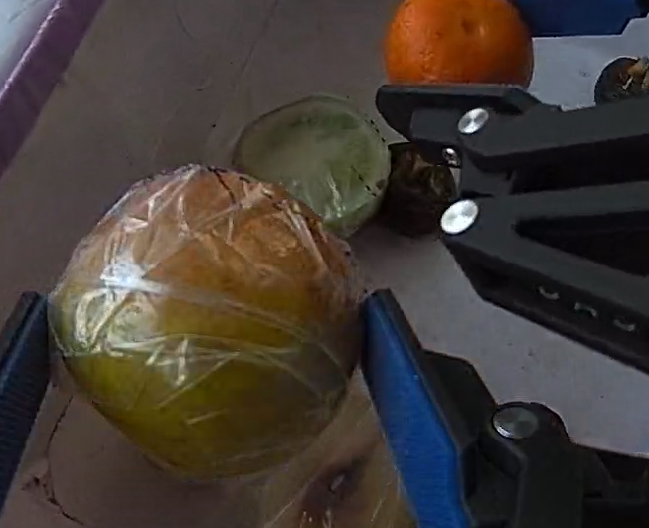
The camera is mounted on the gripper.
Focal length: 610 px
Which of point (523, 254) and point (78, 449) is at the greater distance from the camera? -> Point (78, 449)
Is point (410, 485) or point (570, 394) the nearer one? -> Point (410, 485)
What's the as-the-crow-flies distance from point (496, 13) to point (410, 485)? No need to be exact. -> 12 centimetres
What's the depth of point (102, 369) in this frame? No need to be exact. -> 10 centimetres
